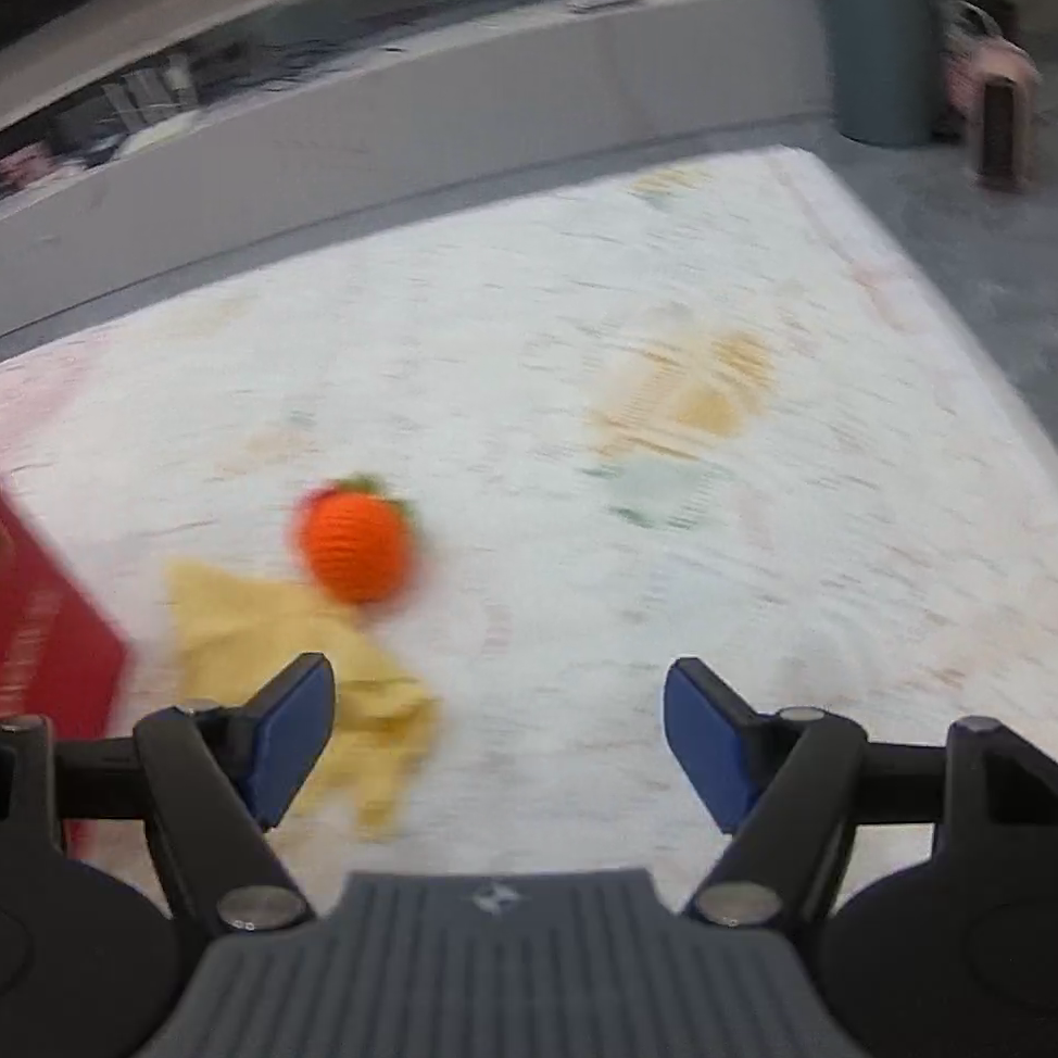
Question: Quick check: width of the toy seen at (x=354, y=533), in centimetres? Roughly is fine.
Answer: 4 cm

